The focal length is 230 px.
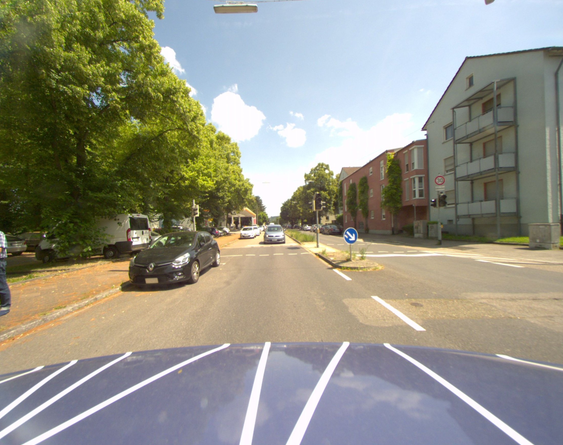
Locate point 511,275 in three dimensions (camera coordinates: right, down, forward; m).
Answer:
(6.88, 1.61, 7.37)

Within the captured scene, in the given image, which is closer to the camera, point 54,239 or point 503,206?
point 54,239

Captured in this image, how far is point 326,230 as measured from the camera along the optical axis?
1332 inches

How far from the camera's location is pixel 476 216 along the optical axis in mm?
16282

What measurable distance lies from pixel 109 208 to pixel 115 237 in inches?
55.2

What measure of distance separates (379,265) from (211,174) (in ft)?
41.7

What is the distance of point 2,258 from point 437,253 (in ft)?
53.4

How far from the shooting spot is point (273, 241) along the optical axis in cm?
1898

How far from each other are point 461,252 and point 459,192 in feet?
28.2

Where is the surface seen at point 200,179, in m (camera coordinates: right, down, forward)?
(-5.62, -2.95, 15.66)

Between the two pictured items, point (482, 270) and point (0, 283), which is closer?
point (0, 283)

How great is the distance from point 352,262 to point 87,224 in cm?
1099

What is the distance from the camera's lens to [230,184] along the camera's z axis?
27272mm

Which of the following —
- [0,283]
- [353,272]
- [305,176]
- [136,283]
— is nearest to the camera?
[0,283]

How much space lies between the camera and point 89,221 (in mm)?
9160

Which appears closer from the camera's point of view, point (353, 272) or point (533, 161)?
point (353, 272)

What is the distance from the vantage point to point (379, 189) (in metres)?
28.3

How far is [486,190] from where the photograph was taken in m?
17.0

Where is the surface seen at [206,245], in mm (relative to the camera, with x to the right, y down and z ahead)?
(-2630, 812, 7883)

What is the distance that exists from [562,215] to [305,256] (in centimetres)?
1417

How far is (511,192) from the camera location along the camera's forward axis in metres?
15.3

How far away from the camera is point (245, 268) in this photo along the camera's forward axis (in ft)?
29.0

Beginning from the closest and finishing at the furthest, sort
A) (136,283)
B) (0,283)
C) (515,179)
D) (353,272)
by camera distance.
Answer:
(0,283) < (136,283) < (353,272) < (515,179)
